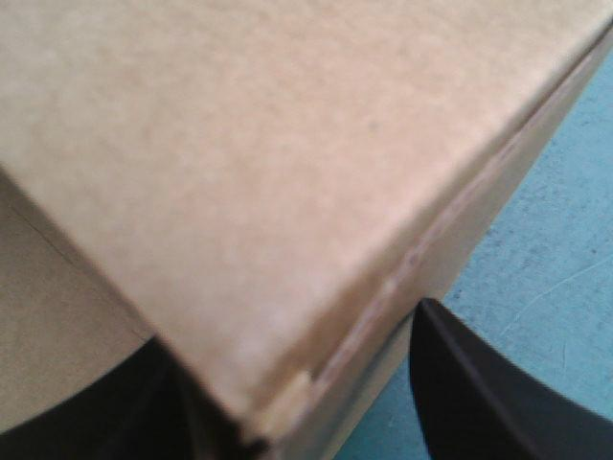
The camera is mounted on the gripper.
Q1. In three-dimensional space, how far apart are the spot at (107, 338) and the spot at (575, 287), in inches? Round it.
A1. about 10 inches

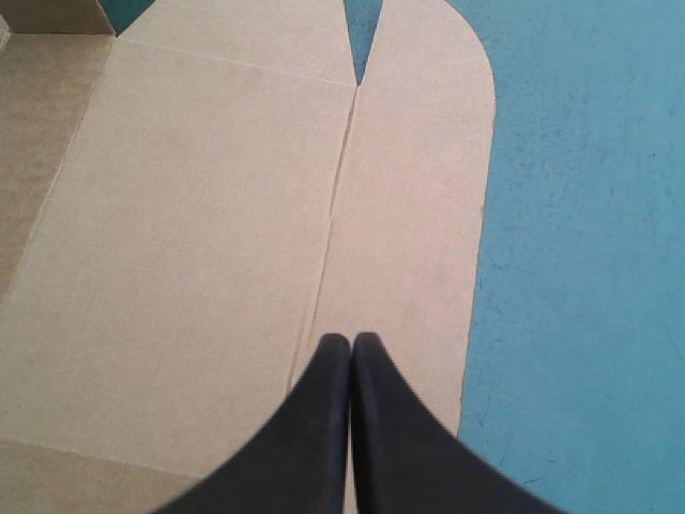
Q2. In three-dimensional space, how far apart are the spot at (603, 196) and the spot at (560, 190), in inches? Round it.
A2. about 1 inch

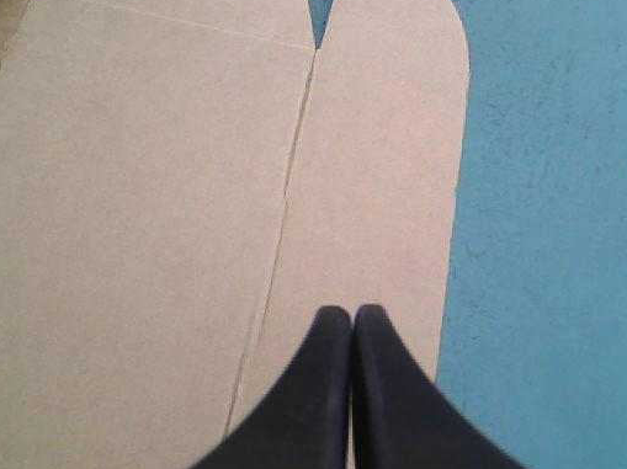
Q3. In three-dimensional space, how far apart are the spot at (586, 283) and the spot at (517, 186), in inches? Round it.
A3. about 3 inches

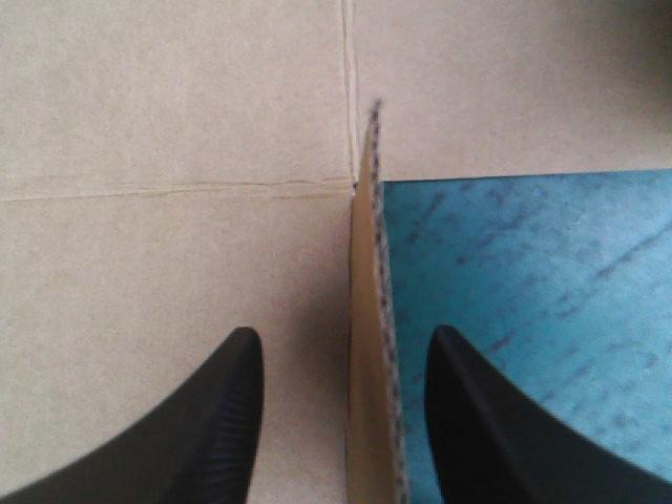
Q4. In three-dimensional space, how far apart are the spot at (68, 72) and the spot at (170, 139), in inches? Round it.
A4. about 2 inches

